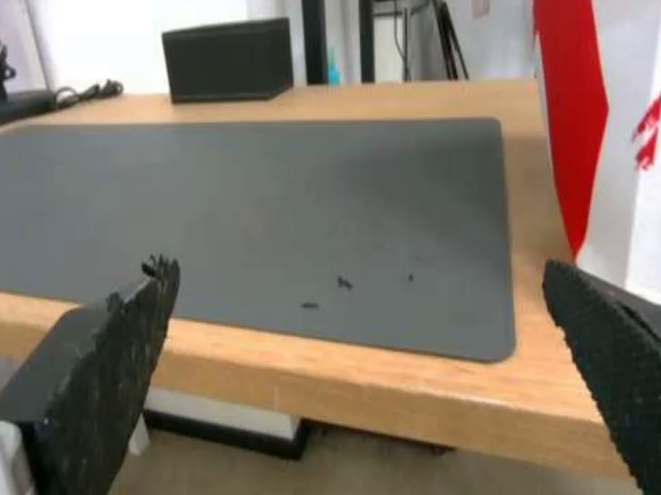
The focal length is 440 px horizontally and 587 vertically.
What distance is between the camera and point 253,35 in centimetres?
76.4

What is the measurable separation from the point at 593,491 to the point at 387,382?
1112 millimetres

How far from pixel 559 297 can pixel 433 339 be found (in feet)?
0.438

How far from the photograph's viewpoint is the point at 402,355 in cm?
24.8

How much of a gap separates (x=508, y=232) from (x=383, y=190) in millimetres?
122

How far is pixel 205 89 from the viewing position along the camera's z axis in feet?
2.679

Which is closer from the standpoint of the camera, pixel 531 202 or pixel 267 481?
pixel 531 202

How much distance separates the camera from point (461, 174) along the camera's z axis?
1.423ft

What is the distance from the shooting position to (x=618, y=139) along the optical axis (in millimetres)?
211

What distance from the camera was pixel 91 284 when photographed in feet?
1.086

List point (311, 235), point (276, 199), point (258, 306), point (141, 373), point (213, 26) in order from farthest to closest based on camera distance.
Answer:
point (213, 26) → point (276, 199) → point (311, 235) → point (258, 306) → point (141, 373)

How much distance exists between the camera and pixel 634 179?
20.7 cm

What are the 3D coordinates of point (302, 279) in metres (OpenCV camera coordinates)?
(-0.020, 0.017, 0.312)

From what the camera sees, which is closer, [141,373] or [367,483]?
[141,373]

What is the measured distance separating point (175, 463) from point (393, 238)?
3.723 ft

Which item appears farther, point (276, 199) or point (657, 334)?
point (276, 199)

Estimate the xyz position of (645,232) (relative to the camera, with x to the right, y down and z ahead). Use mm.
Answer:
(148, -5, 209)

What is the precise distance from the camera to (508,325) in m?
0.257

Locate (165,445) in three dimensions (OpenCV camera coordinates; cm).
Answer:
(-49.2, 44.4, 130.4)

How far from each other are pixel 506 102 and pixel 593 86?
454mm

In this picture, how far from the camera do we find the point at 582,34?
22.2 centimetres

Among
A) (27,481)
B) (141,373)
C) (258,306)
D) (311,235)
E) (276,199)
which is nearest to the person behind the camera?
(27,481)

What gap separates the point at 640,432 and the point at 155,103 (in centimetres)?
90.6
